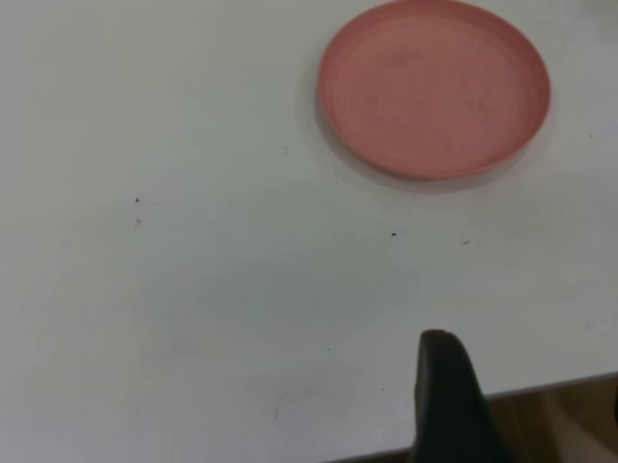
Of the two, the point at [328, 319] and the point at [411, 33], the one nearest the camera is the point at [328, 319].
Looking at the point at [383, 29] and the point at [482, 289], the camera sits closer to the point at [482, 289].
